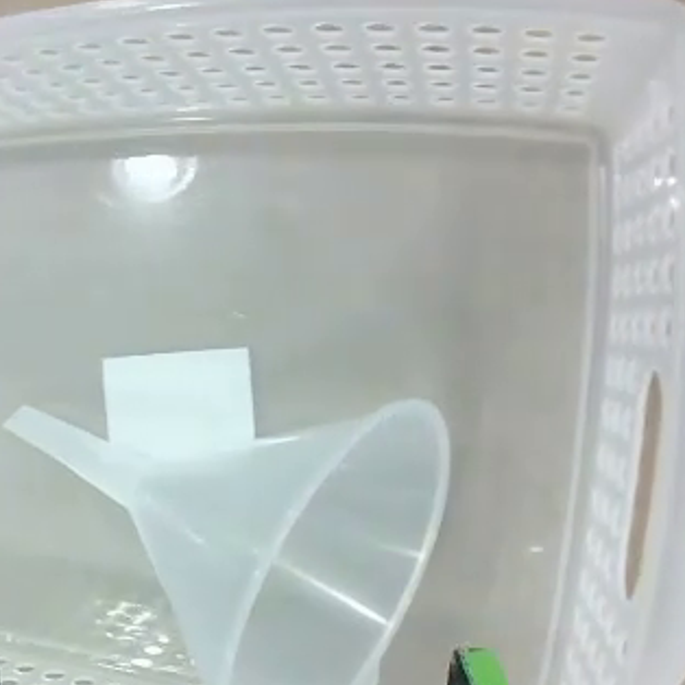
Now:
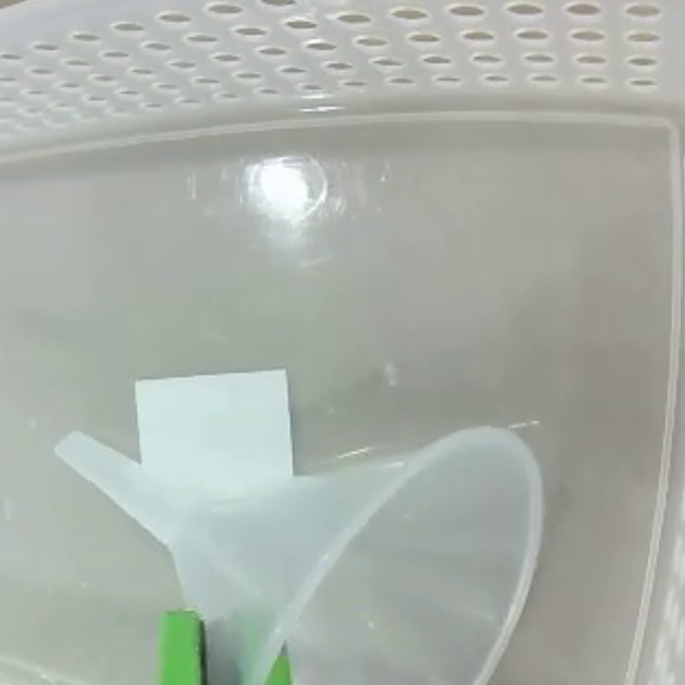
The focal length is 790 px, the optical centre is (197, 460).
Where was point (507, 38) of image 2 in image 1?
[465, 70]
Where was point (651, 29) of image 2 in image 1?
[588, 71]
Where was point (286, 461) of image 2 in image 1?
[249, 427]
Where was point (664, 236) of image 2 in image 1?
[581, 235]
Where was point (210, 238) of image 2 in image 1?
[174, 228]
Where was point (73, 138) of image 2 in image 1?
[39, 130]
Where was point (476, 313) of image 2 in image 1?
[418, 298]
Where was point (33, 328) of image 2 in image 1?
out of view
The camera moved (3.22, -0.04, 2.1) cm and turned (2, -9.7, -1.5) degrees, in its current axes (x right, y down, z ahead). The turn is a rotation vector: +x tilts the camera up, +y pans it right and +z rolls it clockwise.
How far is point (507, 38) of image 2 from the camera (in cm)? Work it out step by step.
Match in image 1: (465, 70)
Lens distortion: too large to triangulate
Depth by eye ≈ 14.1 cm
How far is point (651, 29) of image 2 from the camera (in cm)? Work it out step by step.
Match in image 1: (588, 71)
Lens distortion: too large to triangulate
Depth by eye ≈ 12.1 cm
